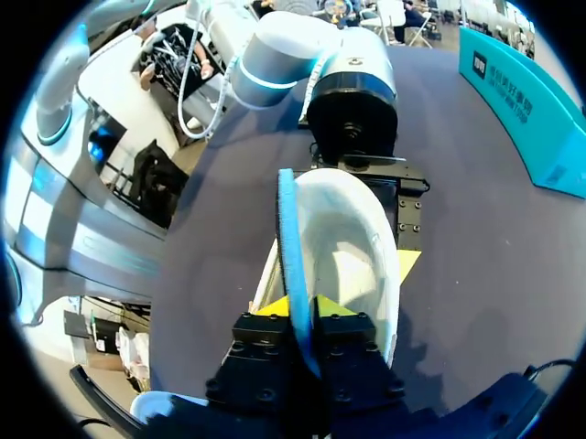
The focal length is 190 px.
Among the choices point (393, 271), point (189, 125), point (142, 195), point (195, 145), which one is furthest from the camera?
point (195, 145)

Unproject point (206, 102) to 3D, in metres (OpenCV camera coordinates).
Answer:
(-0.768, -0.946, 1.126)

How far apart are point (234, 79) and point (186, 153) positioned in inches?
101.70

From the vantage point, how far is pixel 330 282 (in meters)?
0.140

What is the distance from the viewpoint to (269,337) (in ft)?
0.234

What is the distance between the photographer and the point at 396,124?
11.2 cm

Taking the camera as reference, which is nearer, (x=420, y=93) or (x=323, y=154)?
(x=323, y=154)

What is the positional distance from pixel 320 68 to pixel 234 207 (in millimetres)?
225

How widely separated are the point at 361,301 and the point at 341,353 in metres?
0.069

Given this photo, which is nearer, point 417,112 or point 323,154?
point 323,154

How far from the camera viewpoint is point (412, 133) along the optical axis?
22.0 centimetres

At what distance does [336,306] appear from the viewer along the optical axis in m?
0.096

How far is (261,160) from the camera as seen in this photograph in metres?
0.292

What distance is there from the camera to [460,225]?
0.514 feet

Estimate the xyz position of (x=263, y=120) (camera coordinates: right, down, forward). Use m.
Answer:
(-0.087, -0.215, 0.348)

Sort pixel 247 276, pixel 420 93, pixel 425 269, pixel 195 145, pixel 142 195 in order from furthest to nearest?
pixel 195 145 > pixel 142 195 > pixel 420 93 > pixel 247 276 > pixel 425 269

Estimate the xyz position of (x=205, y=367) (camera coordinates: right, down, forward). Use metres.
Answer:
(-0.136, 0.194, 0.182)

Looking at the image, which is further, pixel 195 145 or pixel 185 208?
pixel 195 145

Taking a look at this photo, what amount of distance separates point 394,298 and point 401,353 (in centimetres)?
10.1

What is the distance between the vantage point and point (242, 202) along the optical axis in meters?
0.268

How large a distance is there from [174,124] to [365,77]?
310.6 centimetres

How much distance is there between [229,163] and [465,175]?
1.226 feet

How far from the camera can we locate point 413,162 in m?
0.203
